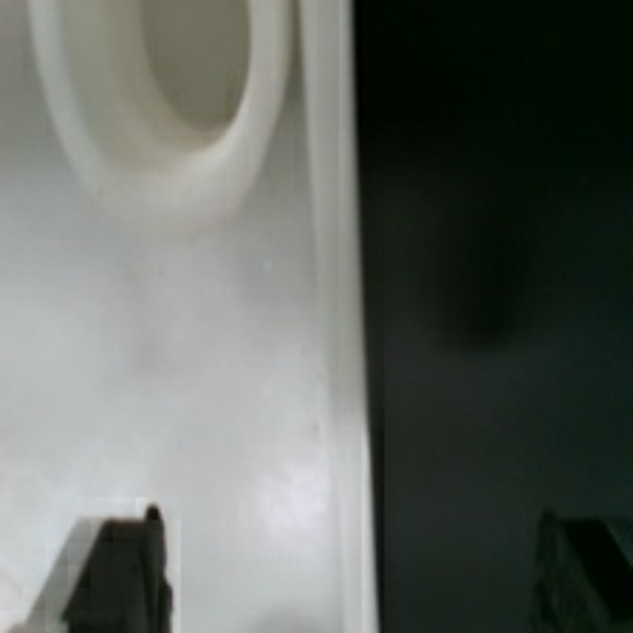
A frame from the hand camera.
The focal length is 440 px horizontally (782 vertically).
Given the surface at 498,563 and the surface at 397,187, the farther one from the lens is the surface at 498,563.
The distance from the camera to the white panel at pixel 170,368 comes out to 10 cm.
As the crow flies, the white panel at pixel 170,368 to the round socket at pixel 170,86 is 3 cm.
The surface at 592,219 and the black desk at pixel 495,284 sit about 2 cm from each other.
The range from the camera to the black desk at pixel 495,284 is 9 cm.
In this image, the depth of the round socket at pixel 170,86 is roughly 9 cm.
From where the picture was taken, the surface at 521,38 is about 8 cm away.
